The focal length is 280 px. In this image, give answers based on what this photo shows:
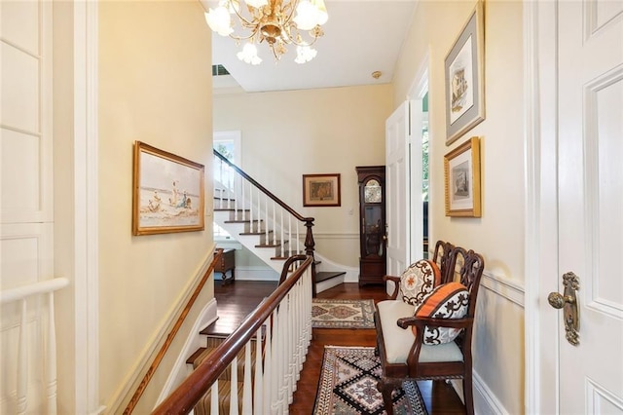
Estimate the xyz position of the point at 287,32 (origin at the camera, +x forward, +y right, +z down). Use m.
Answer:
(2.20, -0.19, -1.38)

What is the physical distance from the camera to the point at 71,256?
1.47 meters

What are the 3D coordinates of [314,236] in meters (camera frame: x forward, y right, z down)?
(5.02, 0.06, 0.52)

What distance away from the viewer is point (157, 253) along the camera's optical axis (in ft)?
7.02

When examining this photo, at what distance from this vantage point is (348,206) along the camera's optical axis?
16.2 feet

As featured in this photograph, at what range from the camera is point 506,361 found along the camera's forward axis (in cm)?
139

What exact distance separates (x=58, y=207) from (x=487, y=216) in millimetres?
2342

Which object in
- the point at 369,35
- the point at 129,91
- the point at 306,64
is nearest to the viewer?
the point at 129,91

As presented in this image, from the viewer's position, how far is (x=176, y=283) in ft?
7.78

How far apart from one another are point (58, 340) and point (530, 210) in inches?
91.6

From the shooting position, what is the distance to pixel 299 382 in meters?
2.08

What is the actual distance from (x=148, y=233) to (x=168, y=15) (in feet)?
5.87

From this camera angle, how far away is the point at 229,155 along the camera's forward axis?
17.5ft

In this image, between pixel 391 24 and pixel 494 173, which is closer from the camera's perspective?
pixel 494 173

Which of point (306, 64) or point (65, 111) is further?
point (306, 64)

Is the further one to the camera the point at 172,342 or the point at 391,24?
the point at 391,24

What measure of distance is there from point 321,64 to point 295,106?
108cm

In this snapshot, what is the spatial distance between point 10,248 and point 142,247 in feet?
2.30

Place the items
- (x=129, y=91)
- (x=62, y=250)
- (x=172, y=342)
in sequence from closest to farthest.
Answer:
(x=62, y=250) → (x=129, y=91) → (x=172, y=342)

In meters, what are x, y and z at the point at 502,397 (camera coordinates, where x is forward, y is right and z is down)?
(1.42, 0.97, 0.97)

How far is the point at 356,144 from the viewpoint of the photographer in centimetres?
494

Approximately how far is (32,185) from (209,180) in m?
1.59

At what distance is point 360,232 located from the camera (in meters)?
4.50
